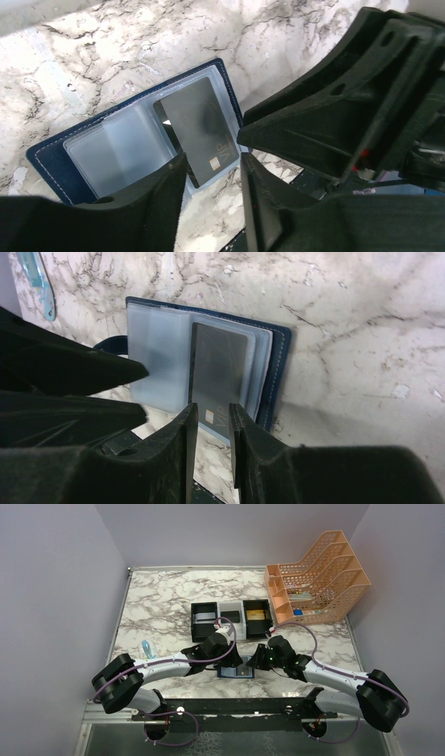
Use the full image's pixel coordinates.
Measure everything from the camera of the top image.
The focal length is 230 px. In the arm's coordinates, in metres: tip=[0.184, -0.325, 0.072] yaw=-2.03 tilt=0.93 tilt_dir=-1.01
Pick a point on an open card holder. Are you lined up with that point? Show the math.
Open card holder: pixel (46, 160)
Spot straight below the gripper: (181, 145)
Gap right in the picture ~ -0.089 m
Gap up in the picture ~ 0.000 m
Picture right, in the arm's axes = (cos(yaw), sin(yaw)) = (cos(-2.03), sin(-2.03)) = (-0.443, -0.896)
Picture up, in the arm's axes = (-sin(yaw), cos(yaw)) = (0.896, -0.443)
Move = gap right * picture right + gap up * picture up = -0.089 * (-0.443, -0.896) + 0.000 * (0.896, -0.443) = (0.039, 0.080) m
Goal = tip + move = (0.184, -0.325) + (0.039, 0.080) = (0.223, -0.245) m
Distance to move = sqrt(0.039**2 + 0.080**2) = 0.089 m
Lined up (within 0.02 m)? 0.089 >= 0.02, so no
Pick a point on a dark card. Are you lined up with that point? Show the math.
Dark card: pixel (195, 126)
Spot straight below the gripper: (181, 145)
Gap right in the picture ~ 0.013 m
Gap up in the picture ~ 0.016 m
Picture right, in the arm's axes = (cos(yaw), sin(yaw)) = (cos(-2.03), sin(-2.03)) = (-0.443, -0.896)
Picture up, in the arm's axes = (-sin(yaw), cos(yaw)) = (0.896, -0.443)
Move = gap right * picture right + gap up * picture up = 0.013 * (-0.443, -0.896) + 0.016 * (0.896, -0.443) = (0.009, -0.019) m
Goal = tip + move = (0.184, -0.325) + (0.009, -0.019) = (0.193, -0.344) m
Distance to move = sqrt(0.009**2 + (-0.019)**2) = 0.021 m
Lined up (within 0.02 m)? 0.021 >= 0.02, so no
